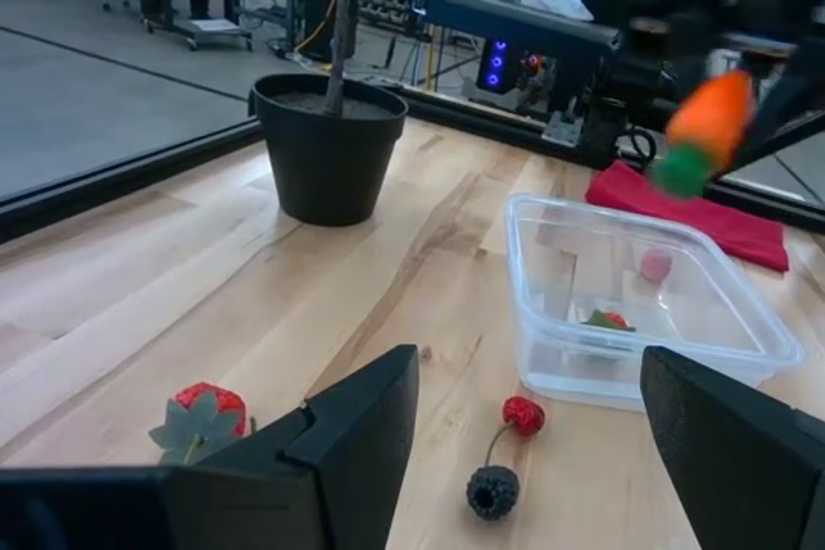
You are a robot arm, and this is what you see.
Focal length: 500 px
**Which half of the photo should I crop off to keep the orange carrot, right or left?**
left

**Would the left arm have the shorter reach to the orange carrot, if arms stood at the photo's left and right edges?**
no

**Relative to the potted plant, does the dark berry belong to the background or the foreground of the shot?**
the foreground

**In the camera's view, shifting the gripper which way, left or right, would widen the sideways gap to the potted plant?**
right

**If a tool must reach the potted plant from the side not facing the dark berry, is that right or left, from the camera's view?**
left

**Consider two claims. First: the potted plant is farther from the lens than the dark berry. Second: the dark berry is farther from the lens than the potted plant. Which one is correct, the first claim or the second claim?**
the first claim

